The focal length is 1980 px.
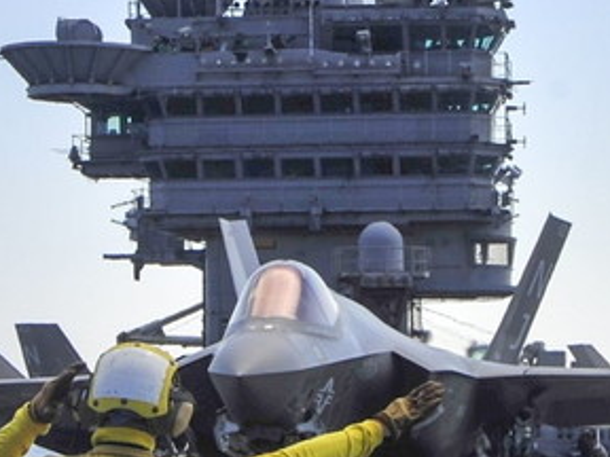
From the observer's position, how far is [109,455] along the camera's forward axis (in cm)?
646

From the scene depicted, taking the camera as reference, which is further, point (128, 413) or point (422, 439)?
point (422, 439)

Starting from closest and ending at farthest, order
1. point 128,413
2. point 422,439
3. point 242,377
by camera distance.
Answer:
point 128,413
point 242,377
point 422,439

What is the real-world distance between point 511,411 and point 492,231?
34671 millimetres

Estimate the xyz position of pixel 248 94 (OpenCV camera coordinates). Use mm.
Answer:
(-1717, -4119, 60915)

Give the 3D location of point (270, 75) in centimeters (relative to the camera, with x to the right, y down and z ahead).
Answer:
(-106, -468, 6062)

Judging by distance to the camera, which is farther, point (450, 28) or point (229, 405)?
point (450, 28)

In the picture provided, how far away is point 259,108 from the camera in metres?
61.1

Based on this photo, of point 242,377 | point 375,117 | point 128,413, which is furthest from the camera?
point 375,117

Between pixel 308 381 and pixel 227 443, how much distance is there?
130 centimetres

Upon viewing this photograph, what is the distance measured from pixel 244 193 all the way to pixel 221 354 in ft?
131

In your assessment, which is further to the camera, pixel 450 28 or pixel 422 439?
pixel 450 28

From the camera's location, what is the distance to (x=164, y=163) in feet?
201

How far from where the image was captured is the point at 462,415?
87.3ft

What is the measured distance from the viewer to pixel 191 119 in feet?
201

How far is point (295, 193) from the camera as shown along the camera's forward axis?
60.5 metres

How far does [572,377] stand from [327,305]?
6.33 m

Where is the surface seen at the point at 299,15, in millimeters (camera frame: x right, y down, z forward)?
(-167, -6788, 63411)

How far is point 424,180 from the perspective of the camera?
60.1 metres

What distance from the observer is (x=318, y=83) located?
197ft

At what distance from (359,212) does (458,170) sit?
10.8 feet

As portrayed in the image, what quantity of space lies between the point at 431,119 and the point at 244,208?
629cm

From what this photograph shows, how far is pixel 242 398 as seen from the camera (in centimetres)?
2068
